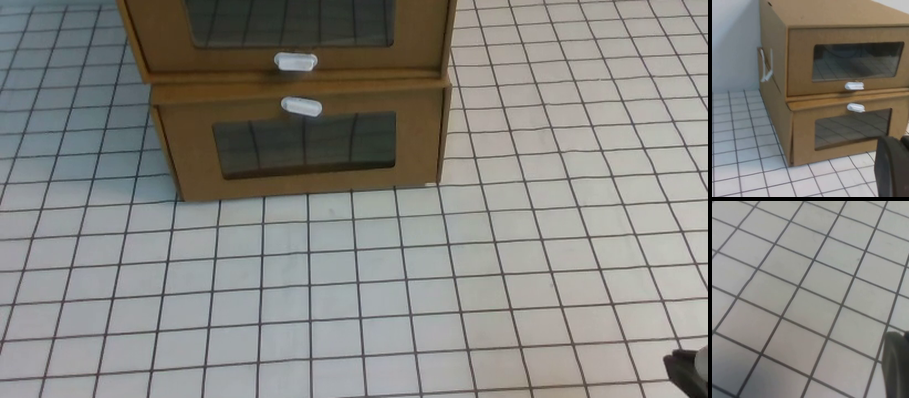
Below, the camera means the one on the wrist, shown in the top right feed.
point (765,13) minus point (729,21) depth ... -96 mm
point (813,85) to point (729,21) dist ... 356 mm
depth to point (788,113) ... 452 mm
